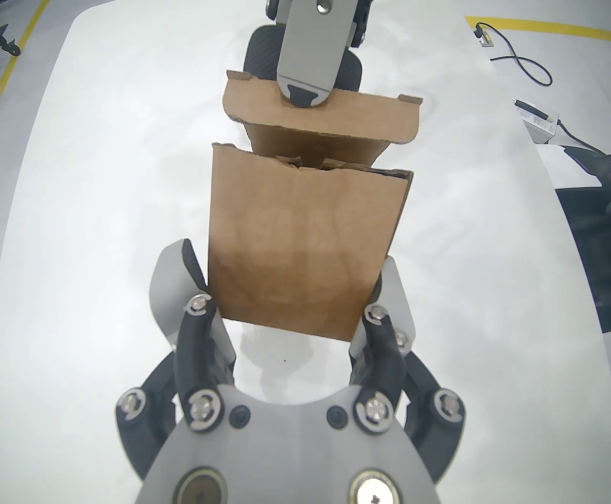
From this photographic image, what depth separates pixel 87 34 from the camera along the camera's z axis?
11.67 inches

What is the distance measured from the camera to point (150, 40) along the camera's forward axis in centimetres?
28.0

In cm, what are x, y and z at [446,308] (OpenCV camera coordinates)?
(13.0, 4.4, 18.8)

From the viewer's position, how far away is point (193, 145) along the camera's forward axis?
9.25 inches

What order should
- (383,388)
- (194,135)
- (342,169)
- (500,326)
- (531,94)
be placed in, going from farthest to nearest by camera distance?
(531,94)
(194,135)
(500,326)
(342,169)
(383,388)

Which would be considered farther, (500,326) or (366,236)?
(500,326)

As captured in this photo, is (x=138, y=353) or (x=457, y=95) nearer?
(x=138, y=353)

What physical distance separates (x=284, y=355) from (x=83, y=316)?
0.599 ft

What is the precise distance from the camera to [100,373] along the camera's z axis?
181 millimetres

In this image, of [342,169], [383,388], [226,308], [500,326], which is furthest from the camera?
[500,326]

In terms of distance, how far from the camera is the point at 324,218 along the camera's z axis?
94 millimetres

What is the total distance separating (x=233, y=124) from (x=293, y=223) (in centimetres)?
20.1

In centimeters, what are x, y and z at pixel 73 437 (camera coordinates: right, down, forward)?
(-18.1, 15.0, 16.7)

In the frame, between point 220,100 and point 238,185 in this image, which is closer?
point 238,185

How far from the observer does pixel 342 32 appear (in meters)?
0.068

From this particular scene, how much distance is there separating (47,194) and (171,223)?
6.20 inches

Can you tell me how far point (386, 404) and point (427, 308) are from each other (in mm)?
155

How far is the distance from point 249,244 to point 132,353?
0.547 ft

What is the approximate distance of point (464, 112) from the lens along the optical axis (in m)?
0.238

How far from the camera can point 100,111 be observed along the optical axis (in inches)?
10.00

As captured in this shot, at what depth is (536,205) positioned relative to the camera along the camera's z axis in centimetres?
20.9

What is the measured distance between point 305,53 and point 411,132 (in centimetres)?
4.7

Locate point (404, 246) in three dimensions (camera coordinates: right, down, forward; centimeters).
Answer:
(10.0, -0.9, 20.2)
